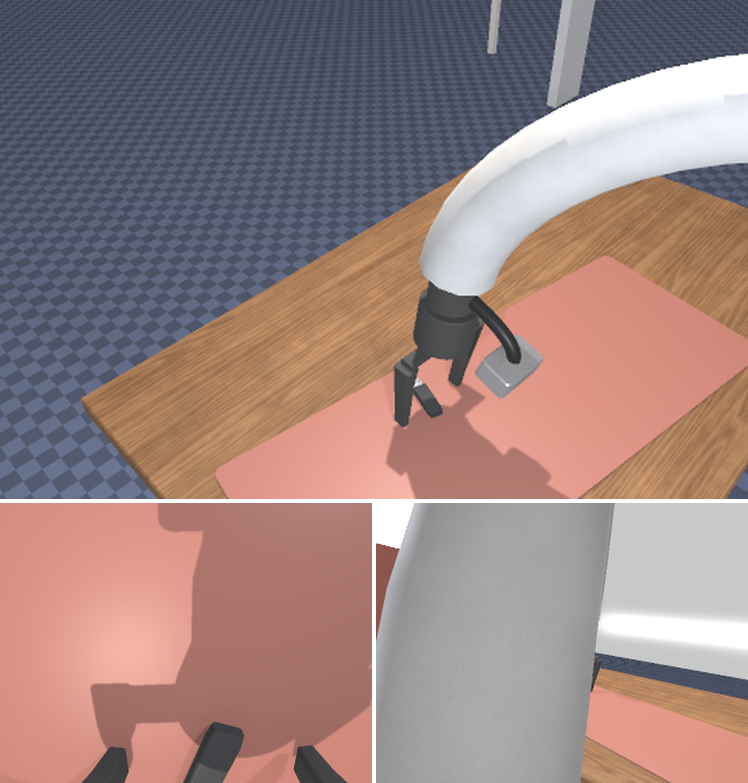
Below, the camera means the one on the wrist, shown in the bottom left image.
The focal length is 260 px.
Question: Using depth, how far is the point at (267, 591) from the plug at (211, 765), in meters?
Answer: 0.079 m.

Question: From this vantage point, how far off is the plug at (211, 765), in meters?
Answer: 0.107 m.

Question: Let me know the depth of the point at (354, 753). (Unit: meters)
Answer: 0.121 m.

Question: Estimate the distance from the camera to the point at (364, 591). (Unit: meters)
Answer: 0.099 m.

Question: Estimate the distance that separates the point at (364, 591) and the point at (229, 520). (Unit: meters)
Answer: 0.070 m.

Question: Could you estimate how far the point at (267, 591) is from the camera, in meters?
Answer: 0.099 m.

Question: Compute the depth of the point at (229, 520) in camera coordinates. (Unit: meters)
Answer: 0.092 m.

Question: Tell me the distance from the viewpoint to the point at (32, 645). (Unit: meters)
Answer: 0.101 m.

